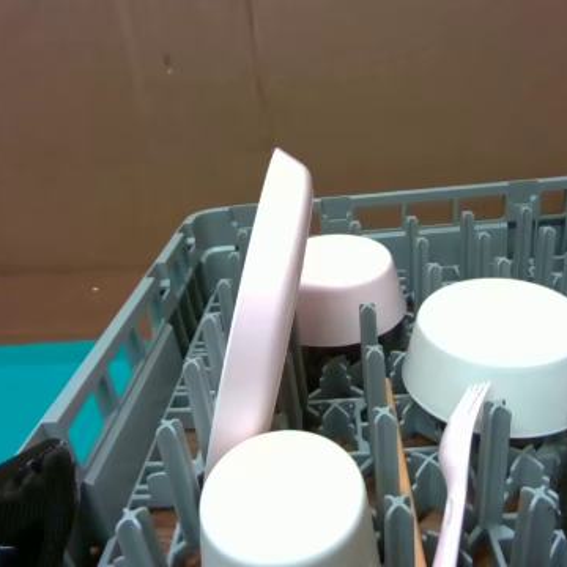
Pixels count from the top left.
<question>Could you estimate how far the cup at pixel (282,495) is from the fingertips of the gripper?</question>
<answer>7.9 centimetres.</answer>
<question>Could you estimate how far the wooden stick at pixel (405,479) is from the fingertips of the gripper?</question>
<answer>19.1 centimetres.</answer>
